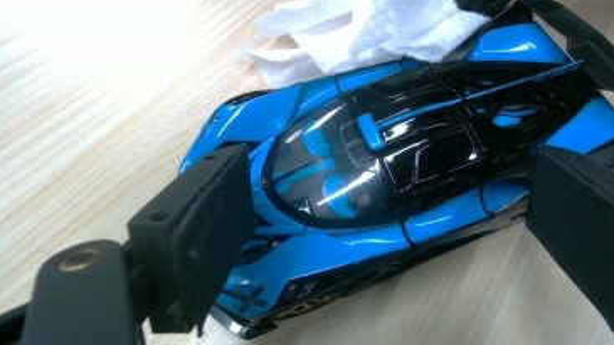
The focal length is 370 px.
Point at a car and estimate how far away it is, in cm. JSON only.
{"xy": [392, 145], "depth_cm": 9.1}
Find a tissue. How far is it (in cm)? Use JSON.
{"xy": [377, 19], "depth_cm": 11.6}
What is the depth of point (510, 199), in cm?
9.3
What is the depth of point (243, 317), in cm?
8.3
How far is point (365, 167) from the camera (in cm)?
9.1
